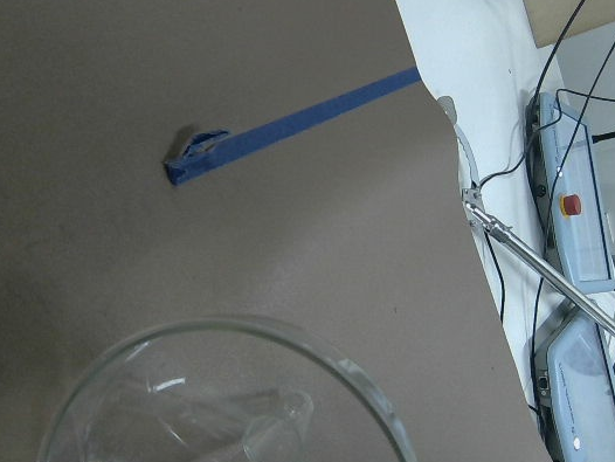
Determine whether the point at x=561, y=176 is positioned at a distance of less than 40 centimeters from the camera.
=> Nope
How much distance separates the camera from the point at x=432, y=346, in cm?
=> 34.3 centimeters
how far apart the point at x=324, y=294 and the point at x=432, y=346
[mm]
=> 104 millimeters
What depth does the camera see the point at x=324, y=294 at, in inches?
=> 10.9 inches
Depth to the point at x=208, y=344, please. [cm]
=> 22.3 centimeters
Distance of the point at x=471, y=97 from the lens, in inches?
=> 26.2 inches
